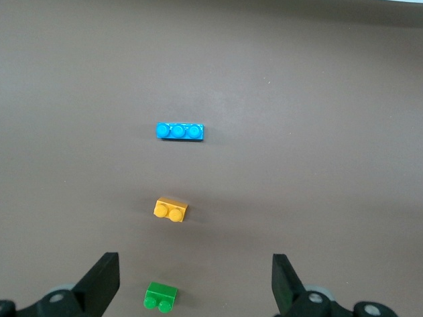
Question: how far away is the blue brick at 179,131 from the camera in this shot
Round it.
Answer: approximately 0.52 metres

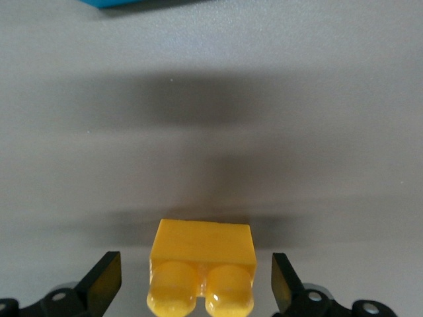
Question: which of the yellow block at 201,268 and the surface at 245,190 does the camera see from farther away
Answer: the surface at 245,190

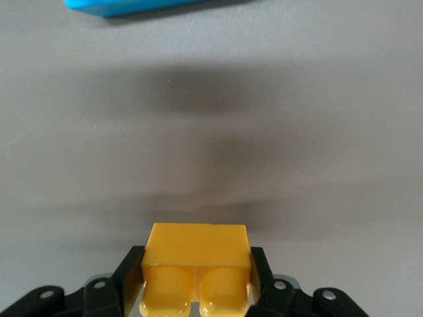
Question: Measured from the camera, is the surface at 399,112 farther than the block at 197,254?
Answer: yes

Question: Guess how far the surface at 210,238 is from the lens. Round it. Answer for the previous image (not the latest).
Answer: approximately 0.16 metres

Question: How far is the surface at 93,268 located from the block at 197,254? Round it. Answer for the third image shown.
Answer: approximately 0.13 metres

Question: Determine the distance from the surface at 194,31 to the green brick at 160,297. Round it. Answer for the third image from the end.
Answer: approximately 0.57 metres

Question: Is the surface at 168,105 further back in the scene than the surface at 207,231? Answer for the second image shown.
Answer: no

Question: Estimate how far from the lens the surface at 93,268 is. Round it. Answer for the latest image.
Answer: approximately 0.23 metres

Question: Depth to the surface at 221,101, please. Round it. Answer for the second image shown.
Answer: approximately 0.15 metres

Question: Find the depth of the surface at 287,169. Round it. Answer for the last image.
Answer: approximately 0.19 metres

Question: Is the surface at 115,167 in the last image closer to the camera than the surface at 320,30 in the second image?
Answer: no

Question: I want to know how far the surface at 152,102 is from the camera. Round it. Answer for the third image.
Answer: approximately 0.17 metres

